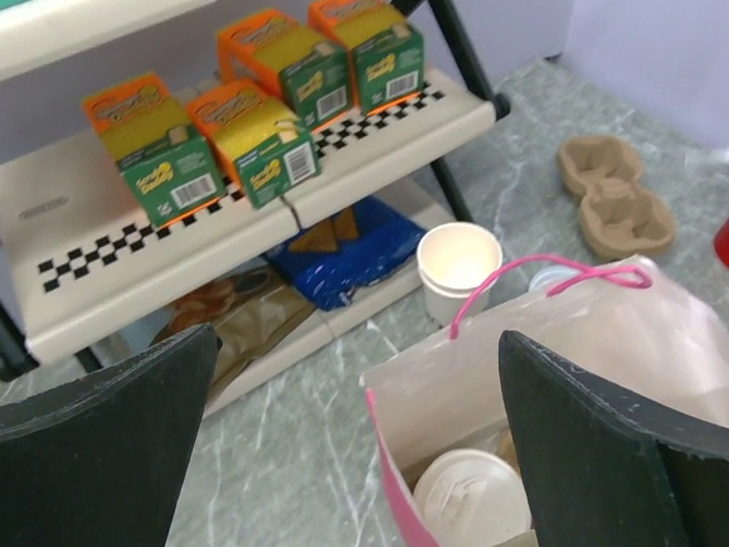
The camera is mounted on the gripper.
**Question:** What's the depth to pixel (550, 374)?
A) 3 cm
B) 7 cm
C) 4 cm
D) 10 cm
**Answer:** D

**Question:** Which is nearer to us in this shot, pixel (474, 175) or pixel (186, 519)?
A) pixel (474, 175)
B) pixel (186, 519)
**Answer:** B

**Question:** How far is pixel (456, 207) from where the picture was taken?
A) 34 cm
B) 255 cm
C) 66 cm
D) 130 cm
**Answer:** C

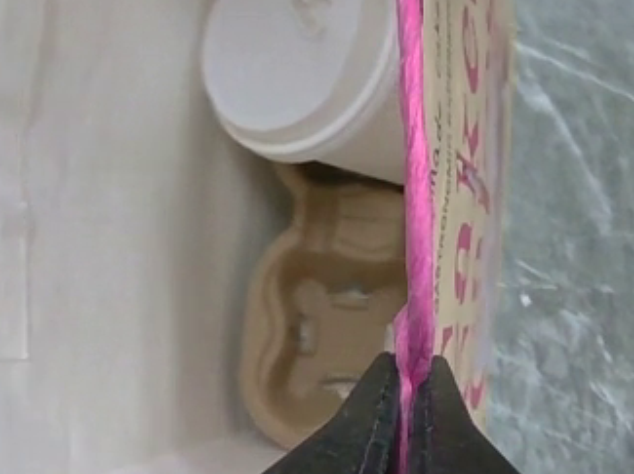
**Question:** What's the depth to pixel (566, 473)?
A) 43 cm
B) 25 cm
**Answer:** A

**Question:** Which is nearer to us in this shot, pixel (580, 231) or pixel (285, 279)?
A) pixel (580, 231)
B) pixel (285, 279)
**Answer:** B

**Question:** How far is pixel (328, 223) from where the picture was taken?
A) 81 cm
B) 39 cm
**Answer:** B

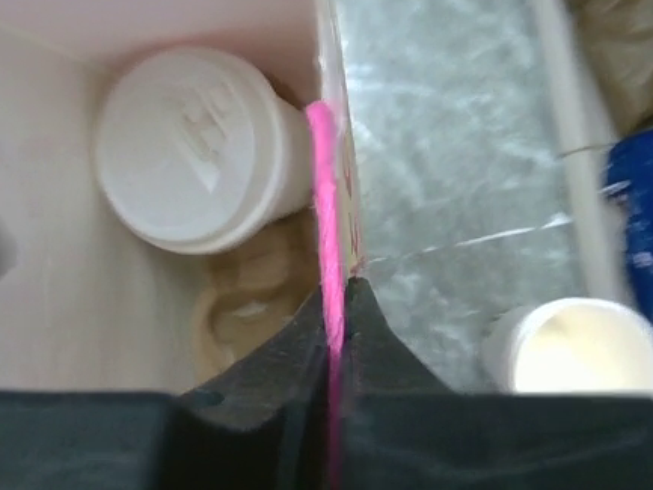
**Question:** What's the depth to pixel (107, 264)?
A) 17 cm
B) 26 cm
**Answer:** B

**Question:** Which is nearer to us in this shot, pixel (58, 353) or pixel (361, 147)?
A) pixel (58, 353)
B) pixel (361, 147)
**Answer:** A

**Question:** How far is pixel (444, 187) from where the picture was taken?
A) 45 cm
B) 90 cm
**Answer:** A

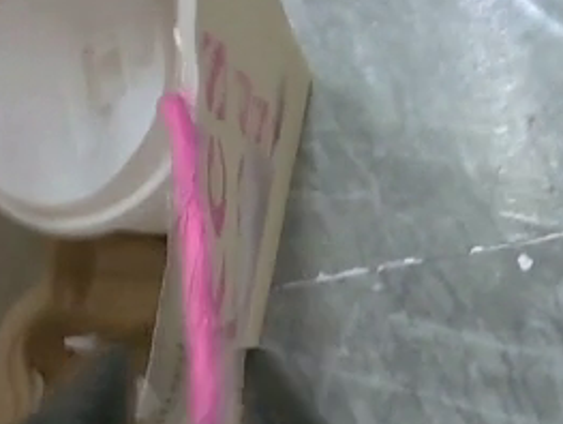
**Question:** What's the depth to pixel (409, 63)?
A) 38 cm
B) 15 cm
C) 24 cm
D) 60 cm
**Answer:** A

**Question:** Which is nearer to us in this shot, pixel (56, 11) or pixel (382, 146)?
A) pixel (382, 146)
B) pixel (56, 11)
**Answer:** B

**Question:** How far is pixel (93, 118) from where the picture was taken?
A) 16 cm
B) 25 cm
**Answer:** B

